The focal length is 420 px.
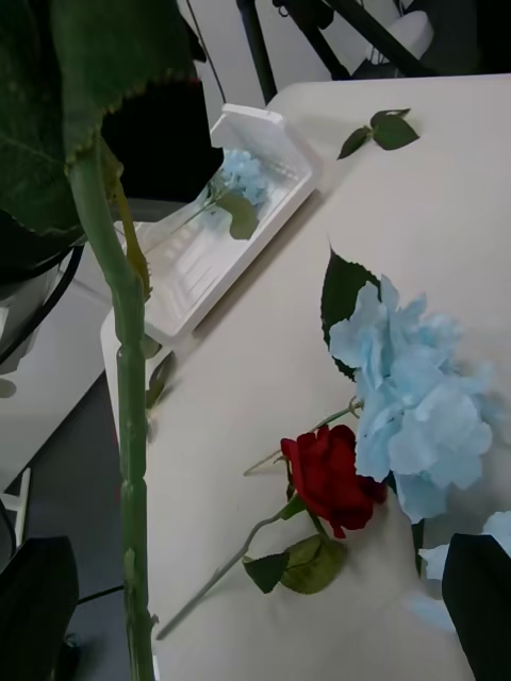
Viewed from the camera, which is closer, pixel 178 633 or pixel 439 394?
pixel 439 394

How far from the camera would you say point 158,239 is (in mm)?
829

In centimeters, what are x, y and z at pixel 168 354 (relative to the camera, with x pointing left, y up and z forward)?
(13.9, -2.2, 71.7)

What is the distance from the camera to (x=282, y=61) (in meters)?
2.094

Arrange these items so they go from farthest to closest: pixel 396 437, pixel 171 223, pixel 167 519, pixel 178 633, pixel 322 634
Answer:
1. pixel 171 223
2. pixel 167 519
3. pixel 178 633
4. pixel 322 634
5. pixel 396 437

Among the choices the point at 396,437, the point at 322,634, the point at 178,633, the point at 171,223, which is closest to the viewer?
the point at 396,437

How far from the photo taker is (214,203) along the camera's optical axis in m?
0.758

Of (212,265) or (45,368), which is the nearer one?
(212,265)

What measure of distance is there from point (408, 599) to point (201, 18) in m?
2.202

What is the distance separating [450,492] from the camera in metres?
0.311

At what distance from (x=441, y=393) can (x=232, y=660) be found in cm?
31.4

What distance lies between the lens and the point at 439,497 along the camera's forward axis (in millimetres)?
265

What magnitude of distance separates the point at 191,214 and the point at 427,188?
0.479m

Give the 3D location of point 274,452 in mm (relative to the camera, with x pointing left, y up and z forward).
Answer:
(-26, -120, 451)

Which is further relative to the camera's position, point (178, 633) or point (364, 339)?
point (178, 633)

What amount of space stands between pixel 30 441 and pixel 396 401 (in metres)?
2.965

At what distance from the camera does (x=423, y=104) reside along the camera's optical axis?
55.4 centimetres

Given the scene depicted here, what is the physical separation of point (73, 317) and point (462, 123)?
91.02 inches

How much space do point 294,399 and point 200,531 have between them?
0.605 feet

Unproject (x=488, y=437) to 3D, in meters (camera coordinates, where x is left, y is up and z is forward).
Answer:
(-0.150, -0.060, 0.261)

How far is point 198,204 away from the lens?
816 millimetres

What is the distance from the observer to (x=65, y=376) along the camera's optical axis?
2.587 m

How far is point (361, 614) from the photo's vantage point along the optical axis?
0.314 meters
